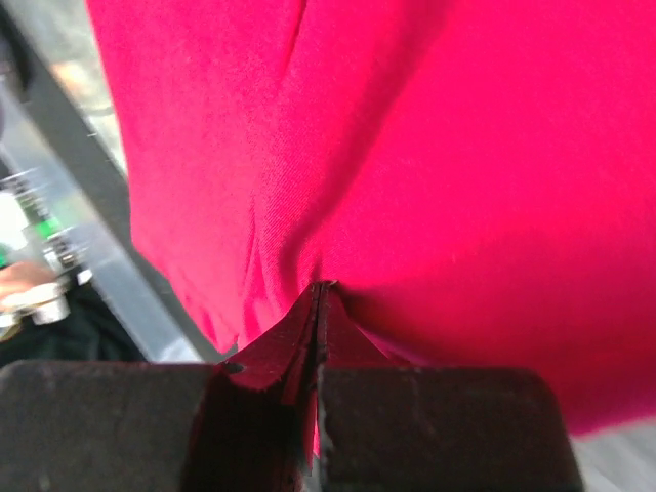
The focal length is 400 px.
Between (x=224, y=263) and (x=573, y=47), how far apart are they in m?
0.17

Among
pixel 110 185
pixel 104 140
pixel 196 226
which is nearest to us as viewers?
pixel 196 226

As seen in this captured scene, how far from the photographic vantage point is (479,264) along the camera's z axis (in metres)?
0.10

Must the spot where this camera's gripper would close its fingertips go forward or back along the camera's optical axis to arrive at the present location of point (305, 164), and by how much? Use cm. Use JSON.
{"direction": "back", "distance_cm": 3.0}

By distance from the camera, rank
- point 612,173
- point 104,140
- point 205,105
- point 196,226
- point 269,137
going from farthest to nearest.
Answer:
1. point 104,140
2. point 196,226
3. point 205,105
4. point 269,137
5. point 612,173

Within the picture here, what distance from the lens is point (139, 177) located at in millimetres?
220

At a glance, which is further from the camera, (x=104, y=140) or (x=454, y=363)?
(x=104, y=140)

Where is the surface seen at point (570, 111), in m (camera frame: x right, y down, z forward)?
(0.043, -0.024, 0.073)

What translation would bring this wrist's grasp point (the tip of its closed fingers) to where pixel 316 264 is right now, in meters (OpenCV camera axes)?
(-0.002, -0.011, -0.009)

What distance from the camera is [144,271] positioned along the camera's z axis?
0.34 meters

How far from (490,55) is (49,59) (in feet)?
0.93

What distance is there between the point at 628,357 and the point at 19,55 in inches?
14.96

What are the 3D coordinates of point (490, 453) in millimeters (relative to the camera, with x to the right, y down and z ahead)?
(11, 15, 29)

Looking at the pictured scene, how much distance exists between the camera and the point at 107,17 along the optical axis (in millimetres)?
167

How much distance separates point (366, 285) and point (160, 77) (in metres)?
0.12

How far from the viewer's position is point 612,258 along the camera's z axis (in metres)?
0.08

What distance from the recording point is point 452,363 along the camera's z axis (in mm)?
119

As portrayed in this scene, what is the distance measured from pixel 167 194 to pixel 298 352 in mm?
152

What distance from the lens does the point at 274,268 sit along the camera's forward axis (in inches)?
5.90

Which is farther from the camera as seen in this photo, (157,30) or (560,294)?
(157,30)

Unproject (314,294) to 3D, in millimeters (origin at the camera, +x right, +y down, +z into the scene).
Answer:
(-7, 17, 133)

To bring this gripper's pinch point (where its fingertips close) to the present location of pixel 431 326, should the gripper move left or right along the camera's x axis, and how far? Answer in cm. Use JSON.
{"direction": "right", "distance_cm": 3.3}

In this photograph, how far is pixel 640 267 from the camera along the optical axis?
76 mm

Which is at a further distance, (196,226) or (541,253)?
(196,226)

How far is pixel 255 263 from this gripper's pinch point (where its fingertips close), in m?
0.04

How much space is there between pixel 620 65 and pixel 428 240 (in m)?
0.05

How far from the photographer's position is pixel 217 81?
0.14 meters
